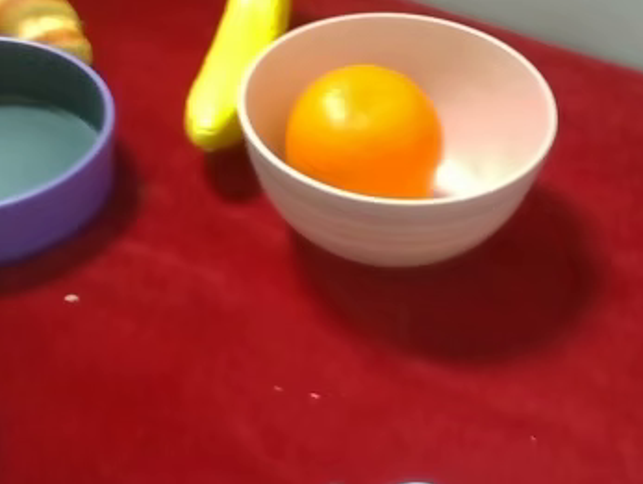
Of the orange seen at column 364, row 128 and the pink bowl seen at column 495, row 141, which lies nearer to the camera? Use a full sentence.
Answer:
Of the orange seen at column 364, row 128 and the pink bowl seen at column 495, row 141, the shallower in depth is the orange.
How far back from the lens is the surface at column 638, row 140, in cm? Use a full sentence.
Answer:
The camera sees the surface at column 638, row 140 at a depth of 63.1cm.
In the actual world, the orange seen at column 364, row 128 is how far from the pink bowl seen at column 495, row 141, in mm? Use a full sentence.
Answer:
The distance from the orange seen at column 364, row 128 to the pink bowl seen at column 495, row 141 is 110mm.
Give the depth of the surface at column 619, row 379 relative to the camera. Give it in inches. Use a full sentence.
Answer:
The z-distance from the camera to the surface at column 619, row 379 is 19.7in.
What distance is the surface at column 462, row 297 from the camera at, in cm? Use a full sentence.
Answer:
The range from the camera to the surface at column 462, row 297 is 53.6cm.
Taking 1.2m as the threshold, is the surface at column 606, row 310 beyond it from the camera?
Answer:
No
